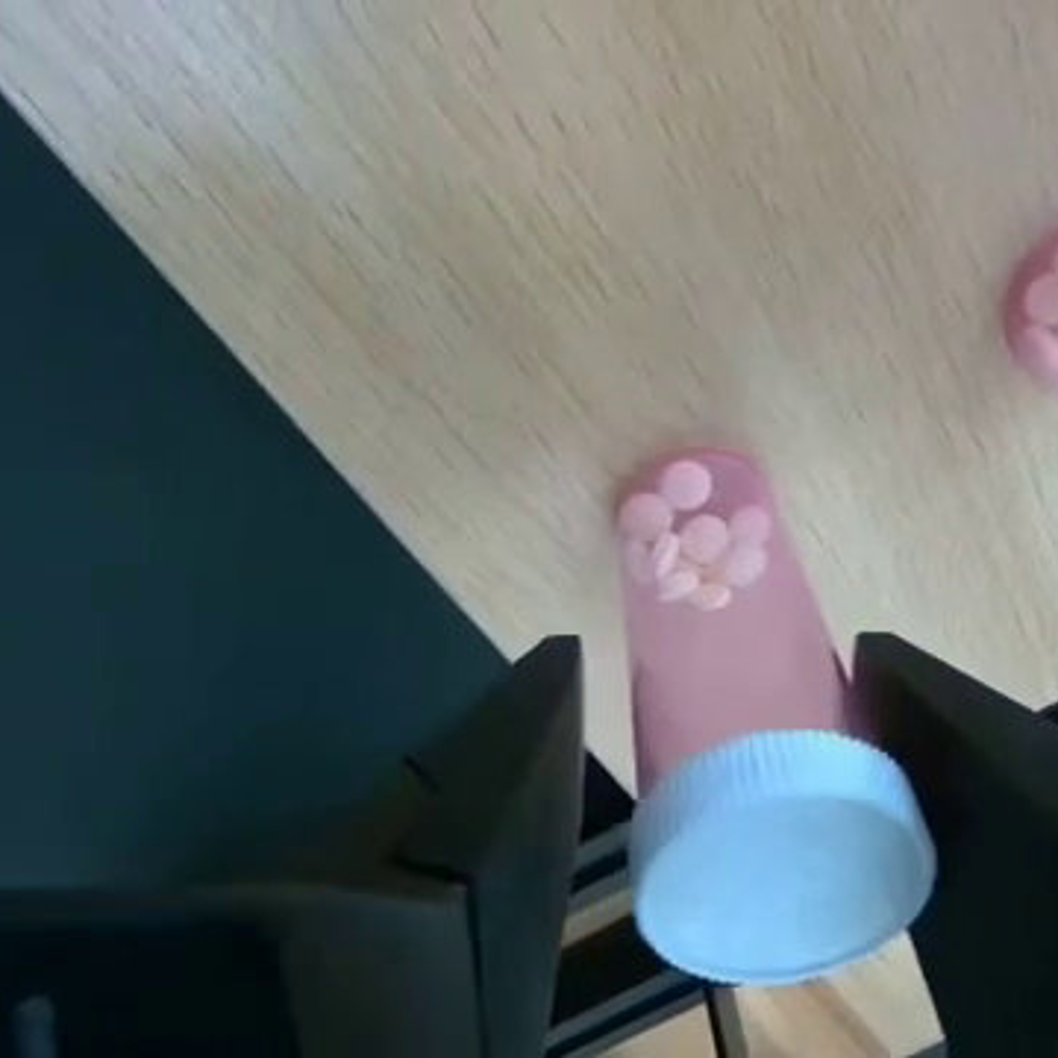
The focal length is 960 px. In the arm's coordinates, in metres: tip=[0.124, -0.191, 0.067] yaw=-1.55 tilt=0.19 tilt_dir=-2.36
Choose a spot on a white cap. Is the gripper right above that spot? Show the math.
White cap: pixel (742, 747)
Where the gripper would land: (745, 690)
Error right in the picture: about -0.007 m
Error up in the picture: about 0.015 m (measured parallel to the ground, though from here the point appears below the landing spot)
Picture right, in the arm's axes = (cos(yaw), sin(yaw)) = (cos(-1.55), sin(-1.55)) = (0.021, -1.000)
Picture up, in the arm's axes = (-sin(yaw), cos(yaw)) = (1.000, 0.021)
Move = error right * picture right + error up * picture up = -0.007 * (0.021, -1.000) + 0.015 * (1.000, 0.021) = (0.015, 0.007) m
Target = tip + move = (0.124, -0.191) + (0.015, 0.007) = (0.139, -0.184) m
Distance to move = sqrt(0.015^2 + 0.007^2) = 0.017 m
Lined up (within 0.02 m)? 0.017 < 0.02, so yes
